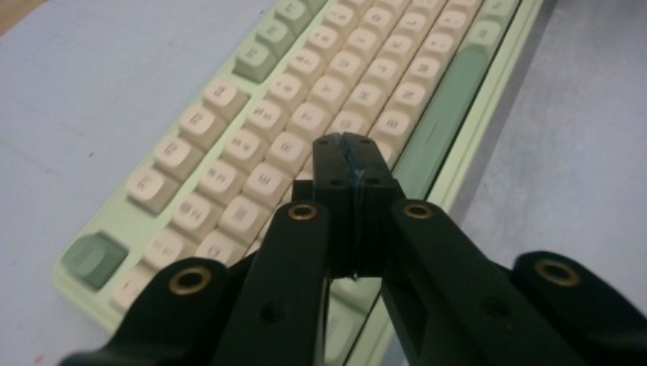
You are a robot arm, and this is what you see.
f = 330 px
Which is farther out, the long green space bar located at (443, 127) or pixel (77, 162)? pixel (77, 162)
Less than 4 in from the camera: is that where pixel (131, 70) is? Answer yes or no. no
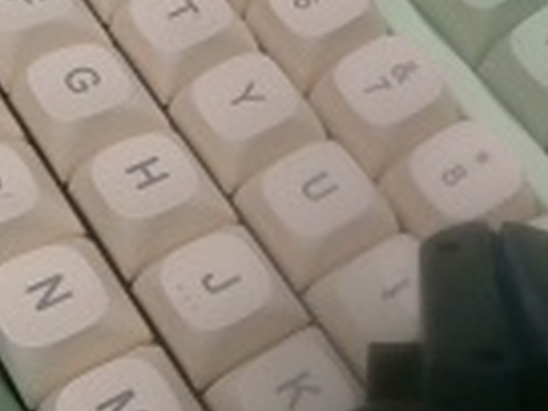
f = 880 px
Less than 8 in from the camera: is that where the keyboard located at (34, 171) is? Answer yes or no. yes
